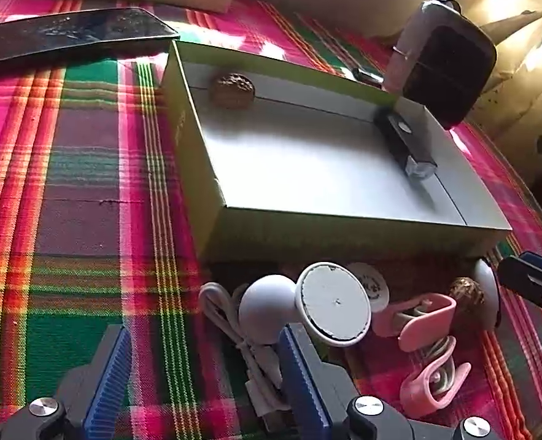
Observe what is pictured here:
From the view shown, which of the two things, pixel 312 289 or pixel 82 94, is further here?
pixel 82 94

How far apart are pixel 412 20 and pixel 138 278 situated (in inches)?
14.61

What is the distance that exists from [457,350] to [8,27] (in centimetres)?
38.3

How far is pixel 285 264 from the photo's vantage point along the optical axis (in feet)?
0.59

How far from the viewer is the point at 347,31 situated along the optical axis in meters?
0.59

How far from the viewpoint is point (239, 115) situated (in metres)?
0.25

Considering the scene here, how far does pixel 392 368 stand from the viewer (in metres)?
0.17

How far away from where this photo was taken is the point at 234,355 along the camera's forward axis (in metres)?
0.14

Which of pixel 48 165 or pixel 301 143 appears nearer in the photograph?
pixel 48 165

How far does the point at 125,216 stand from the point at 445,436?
150mm

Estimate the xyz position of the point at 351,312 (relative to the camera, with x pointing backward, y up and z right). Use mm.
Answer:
(-139, -35, 31)

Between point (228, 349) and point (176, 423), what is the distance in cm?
3.7

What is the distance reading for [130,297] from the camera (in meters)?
0.14

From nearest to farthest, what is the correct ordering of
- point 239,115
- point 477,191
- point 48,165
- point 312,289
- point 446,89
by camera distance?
point 312,289 < point 48,165 < point 239,115 < point 477,191 < point 446,89

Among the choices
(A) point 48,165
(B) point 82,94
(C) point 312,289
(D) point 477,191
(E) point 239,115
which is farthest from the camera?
(D) point 477,191

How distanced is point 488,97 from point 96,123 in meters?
0.87

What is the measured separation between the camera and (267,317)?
0.13 metres

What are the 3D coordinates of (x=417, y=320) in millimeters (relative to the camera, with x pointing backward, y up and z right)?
(-162, -45, 69)

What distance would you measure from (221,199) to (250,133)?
11.3 centimetres

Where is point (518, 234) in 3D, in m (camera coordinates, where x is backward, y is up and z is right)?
(-0.353, -0.012, 0.277)

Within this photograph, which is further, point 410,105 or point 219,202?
point 410,105

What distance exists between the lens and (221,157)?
21.3cm

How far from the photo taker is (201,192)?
157 mm
